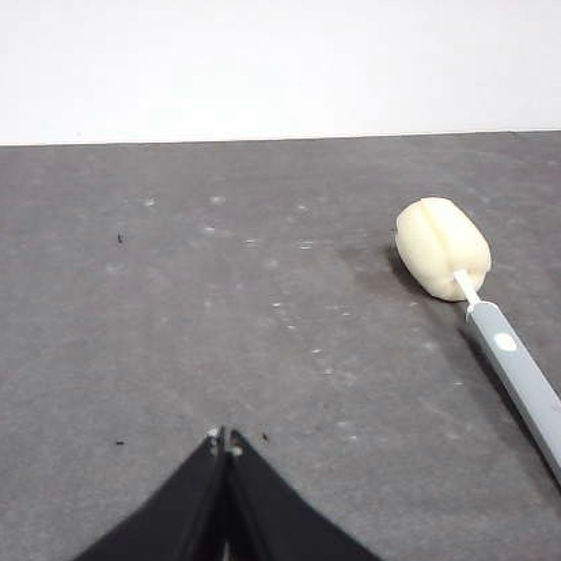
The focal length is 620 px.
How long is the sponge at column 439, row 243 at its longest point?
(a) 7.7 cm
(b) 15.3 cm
a

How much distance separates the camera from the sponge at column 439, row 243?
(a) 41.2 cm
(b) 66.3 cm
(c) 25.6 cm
a

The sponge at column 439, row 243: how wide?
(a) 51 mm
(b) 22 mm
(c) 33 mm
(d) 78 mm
a

